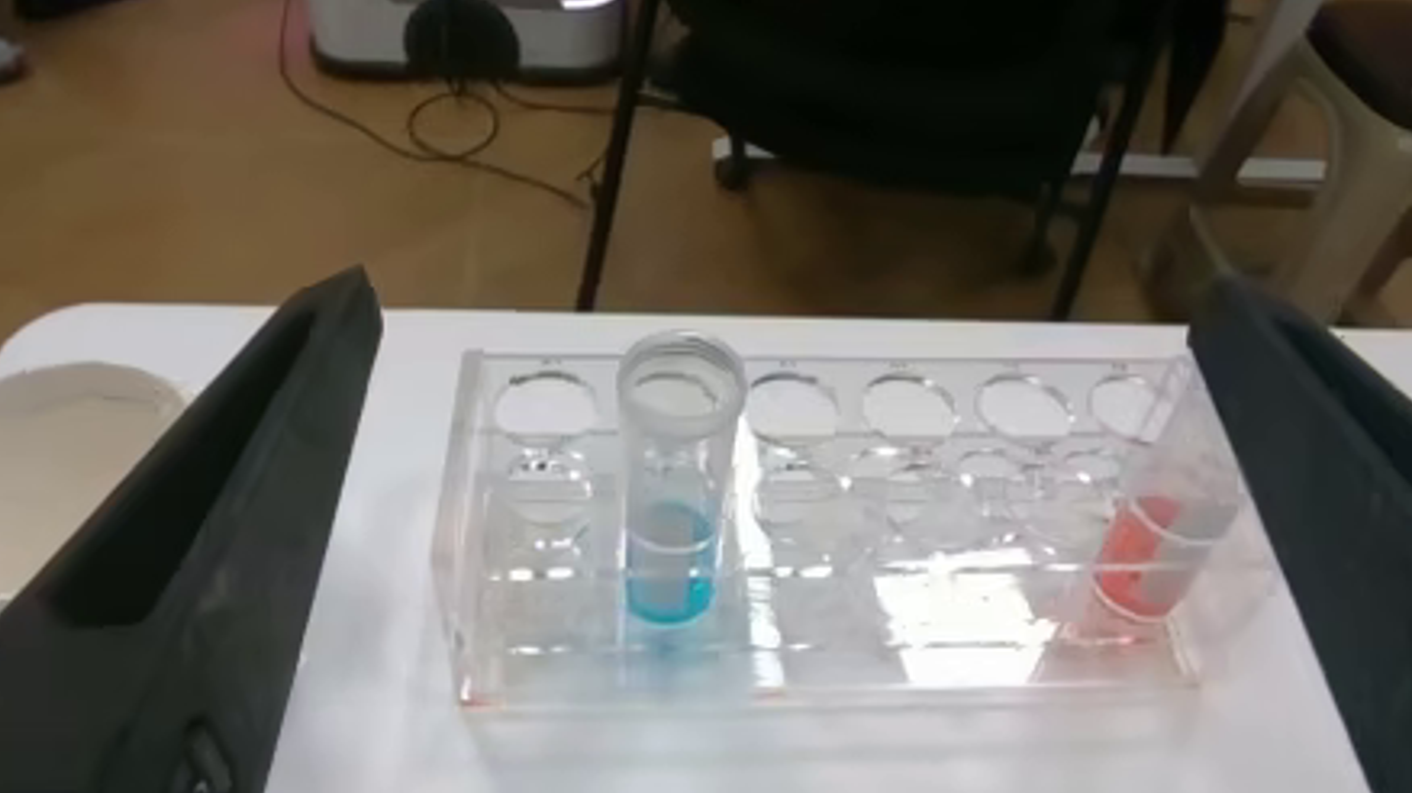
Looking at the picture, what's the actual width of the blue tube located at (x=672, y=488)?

27 millimeters.

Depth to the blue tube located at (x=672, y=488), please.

259 millimeters.

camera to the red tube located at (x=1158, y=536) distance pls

292 millimeters.

